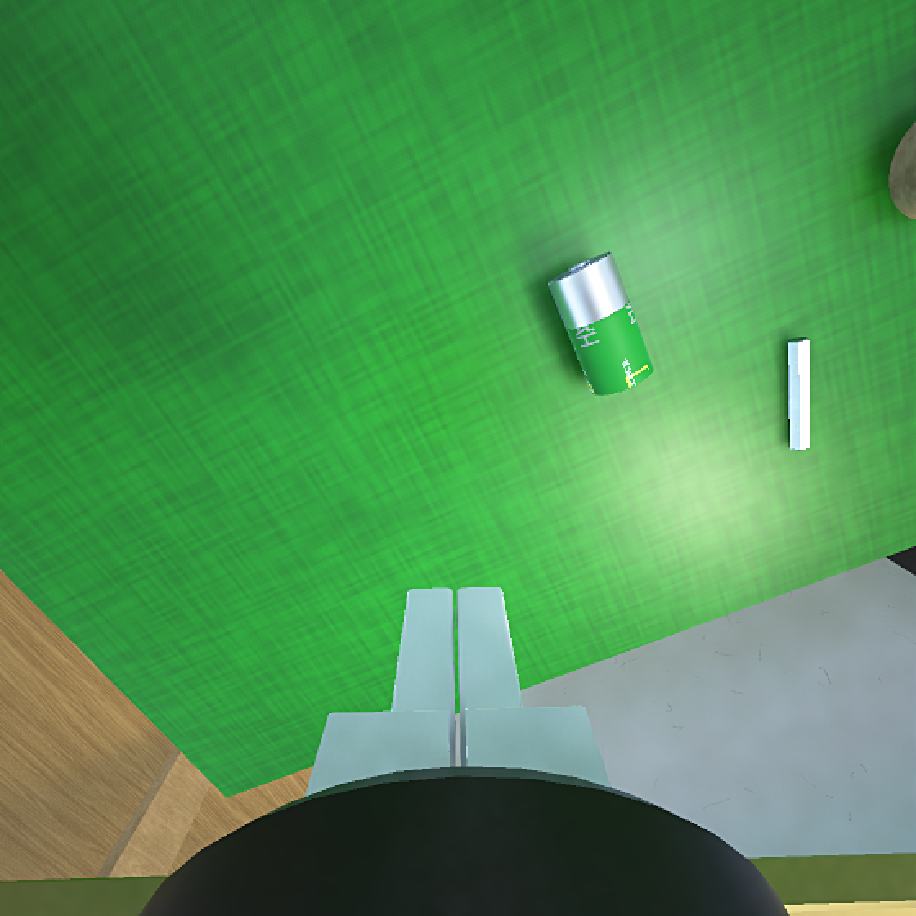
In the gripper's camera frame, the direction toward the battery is up.
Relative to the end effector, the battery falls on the right.
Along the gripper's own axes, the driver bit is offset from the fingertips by 15.5cm to the right, 4.5cm up and 8.6cm forward.
